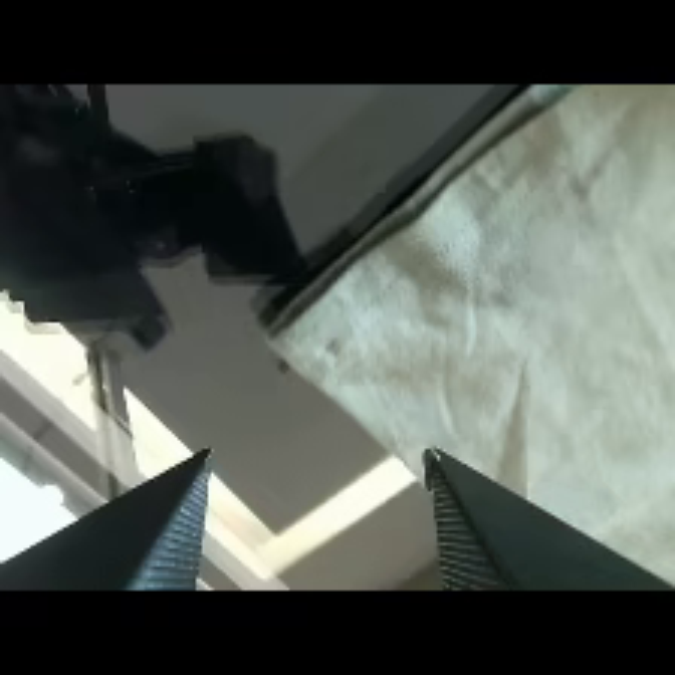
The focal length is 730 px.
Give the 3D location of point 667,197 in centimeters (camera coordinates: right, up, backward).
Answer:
(10.8, 4.7, -22.1)

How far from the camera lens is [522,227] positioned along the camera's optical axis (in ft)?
0.688

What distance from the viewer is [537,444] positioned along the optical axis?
0.839 ft

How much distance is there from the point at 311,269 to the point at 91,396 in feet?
0.231

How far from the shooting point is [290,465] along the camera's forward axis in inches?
9.22

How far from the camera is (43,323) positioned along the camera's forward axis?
0.612ft

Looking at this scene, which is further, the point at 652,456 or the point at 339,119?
the point at 652,456

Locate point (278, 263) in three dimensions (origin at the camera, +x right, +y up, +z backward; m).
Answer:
(-0.010, 0.024, -0.199)

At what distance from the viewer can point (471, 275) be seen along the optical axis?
0.696 feet

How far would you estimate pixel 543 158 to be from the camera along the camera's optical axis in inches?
7.92

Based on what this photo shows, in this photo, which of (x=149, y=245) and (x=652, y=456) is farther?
(x=652, y=456)

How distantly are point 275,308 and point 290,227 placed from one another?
24mm

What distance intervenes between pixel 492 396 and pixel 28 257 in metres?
0.147

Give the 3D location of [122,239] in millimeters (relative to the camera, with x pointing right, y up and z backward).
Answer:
(-48, 28, -182)

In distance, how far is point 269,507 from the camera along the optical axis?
0.789ft

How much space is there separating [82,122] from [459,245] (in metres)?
0.105

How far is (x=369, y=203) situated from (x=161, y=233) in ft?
0.186

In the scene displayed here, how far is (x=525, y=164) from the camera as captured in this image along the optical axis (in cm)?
20.0

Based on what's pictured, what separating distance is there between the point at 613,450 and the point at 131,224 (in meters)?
0.193

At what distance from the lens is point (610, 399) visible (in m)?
0.256
